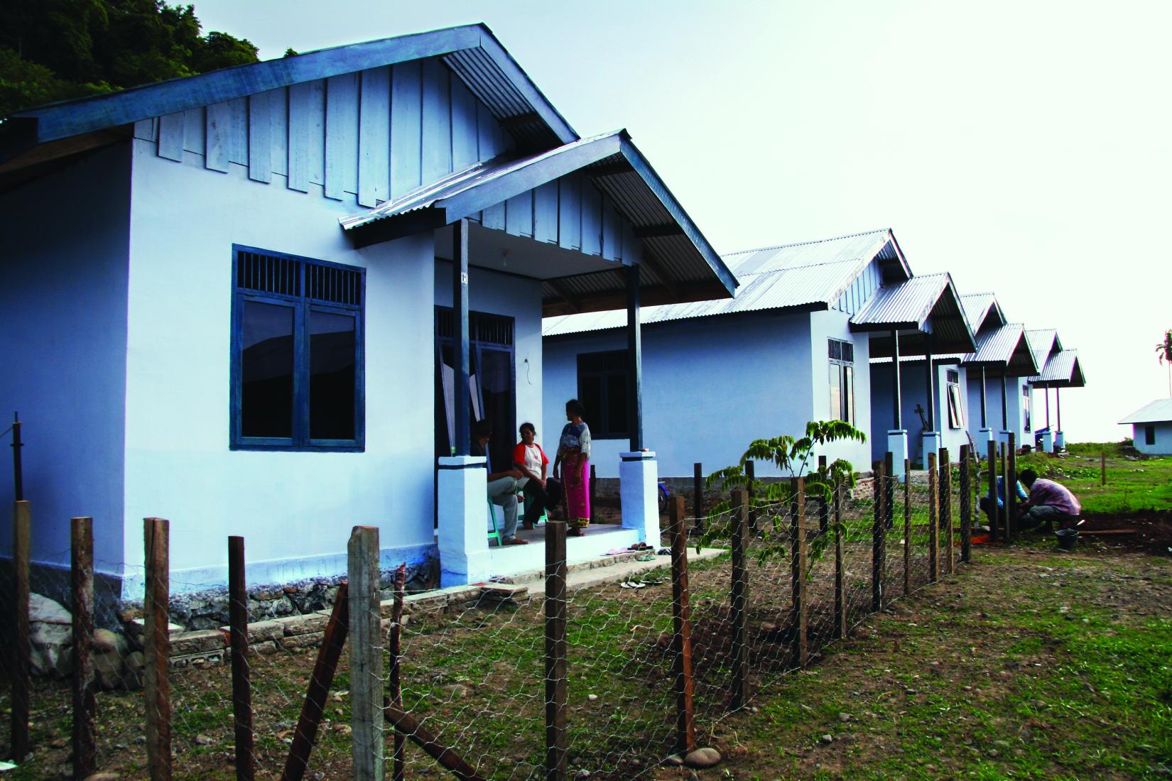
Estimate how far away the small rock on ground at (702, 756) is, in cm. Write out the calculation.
Edge pixels: (683, 761), (720, 754)
True span ≈ 18.9 cm
Apparent span = √((720 − 683)² + (761 − 754)²) = 38 px
Focal length ≈ 880 px
Depth = focal length × true span / apparent span = 880 × 18.9 / 38 = 437.7 cm
